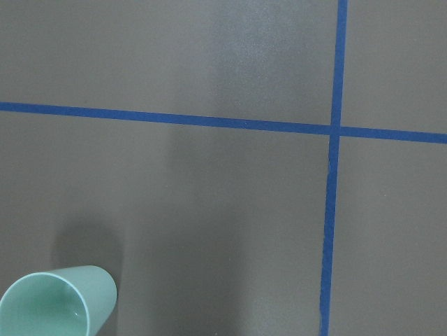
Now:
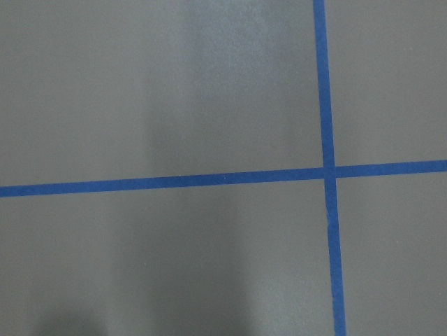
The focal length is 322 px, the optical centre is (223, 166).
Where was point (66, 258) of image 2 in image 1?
[99, 173]
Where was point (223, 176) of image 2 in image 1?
[245, 121]
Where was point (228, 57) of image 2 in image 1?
[262, 25]
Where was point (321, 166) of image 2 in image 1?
[328, 124]
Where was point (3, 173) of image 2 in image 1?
[56, 95]
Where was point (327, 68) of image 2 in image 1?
[344, 46]
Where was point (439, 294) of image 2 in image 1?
[416, 245]
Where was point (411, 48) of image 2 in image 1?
[414, 39]
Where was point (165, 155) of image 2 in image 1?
[198, 97]
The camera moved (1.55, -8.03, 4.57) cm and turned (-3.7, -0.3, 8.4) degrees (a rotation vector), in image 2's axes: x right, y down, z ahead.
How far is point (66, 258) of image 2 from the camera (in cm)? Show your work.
Match in image 1: (99, 173)
Lens distortion: small
Without the rotation = (99, 173) rotated by (3.7, 0.3, -8.4) degrees = (102, 170)
Shift in y = 170 - 258 = -88 px
Pixels from centre = 170 - 166 = 4 px
Depth = (focal length · move down - pixels from centre · move ahead) / shift = (322 · (-8.03) - 4 · 4.57) / (-88) = (-2585.66 - 18.28) / (-88) = -2603.94 / (-88) = 29.6 cm
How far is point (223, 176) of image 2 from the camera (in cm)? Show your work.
Match in image 1: (245, 121)
Lens distortion: small
Without the rotation = (245, 121) rotated by (3.7, 0.3, -8.4) degrees = (239, 97)
Shift in y = 97 - 176 = -79 px
Pixels from centre = 97 - 166 = -69 px
Depth = (focal length · move down - pixels from centre · move ahead) / shift = (322 · (-8.03) - (-69) · 4.57) / (-79) = (-2585.66 - (-315.33)) / (-79) = -2270.33 / (-79) = 28.7 cm
